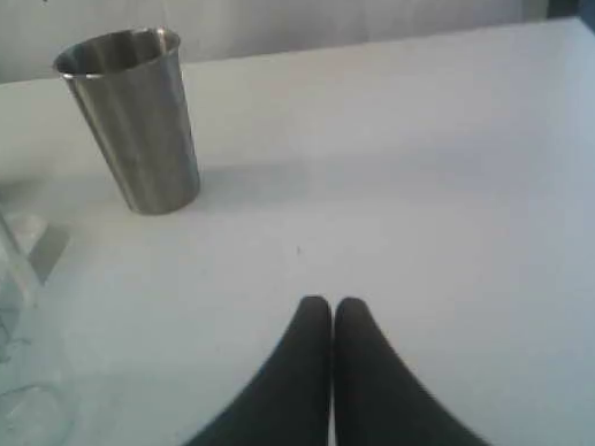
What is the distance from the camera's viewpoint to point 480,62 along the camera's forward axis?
652mm

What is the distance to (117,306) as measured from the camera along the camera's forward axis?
1.262 ft

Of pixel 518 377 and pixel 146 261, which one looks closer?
pixel 518 377

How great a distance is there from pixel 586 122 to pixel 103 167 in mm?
453

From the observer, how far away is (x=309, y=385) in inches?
3.27

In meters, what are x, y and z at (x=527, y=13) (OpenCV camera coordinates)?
(0.308, -0.281, 0.742)

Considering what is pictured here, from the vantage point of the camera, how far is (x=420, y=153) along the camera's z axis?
0.496 metres

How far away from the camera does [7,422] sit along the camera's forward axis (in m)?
0.313

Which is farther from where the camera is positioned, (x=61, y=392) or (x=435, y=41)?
(x=435, y=41)

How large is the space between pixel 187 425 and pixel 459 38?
620mm

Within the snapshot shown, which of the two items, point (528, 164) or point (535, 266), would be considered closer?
point (535, 266)

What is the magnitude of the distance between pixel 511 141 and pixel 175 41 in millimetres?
295

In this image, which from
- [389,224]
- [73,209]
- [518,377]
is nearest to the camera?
[518,377]

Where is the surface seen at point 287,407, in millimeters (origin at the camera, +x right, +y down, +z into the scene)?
(-1, 25, 77)

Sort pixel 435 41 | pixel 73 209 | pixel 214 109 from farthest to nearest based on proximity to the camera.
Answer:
pixel 435 41
pixel 214 109
pixel 73 209

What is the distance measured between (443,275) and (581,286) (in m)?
0.081

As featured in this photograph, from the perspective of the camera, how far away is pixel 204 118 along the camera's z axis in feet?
2.047

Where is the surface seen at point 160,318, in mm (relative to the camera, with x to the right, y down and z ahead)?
(-87, 61, 368)

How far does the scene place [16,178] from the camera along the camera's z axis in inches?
22.09

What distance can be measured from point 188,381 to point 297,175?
22.2cm

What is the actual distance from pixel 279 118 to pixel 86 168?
197 millimetres

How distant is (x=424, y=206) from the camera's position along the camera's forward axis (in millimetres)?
429

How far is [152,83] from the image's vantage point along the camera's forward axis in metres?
0.397
